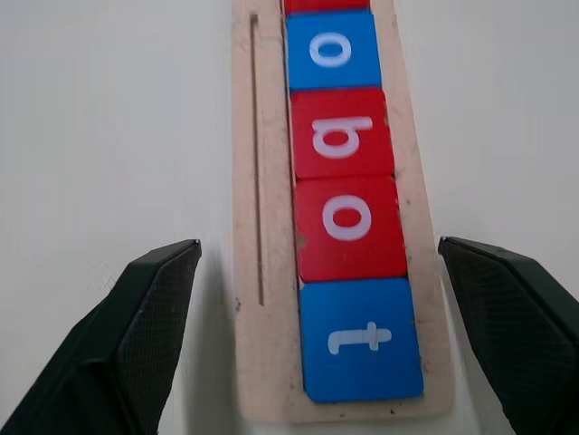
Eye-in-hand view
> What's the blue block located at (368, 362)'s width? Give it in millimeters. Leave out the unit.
29
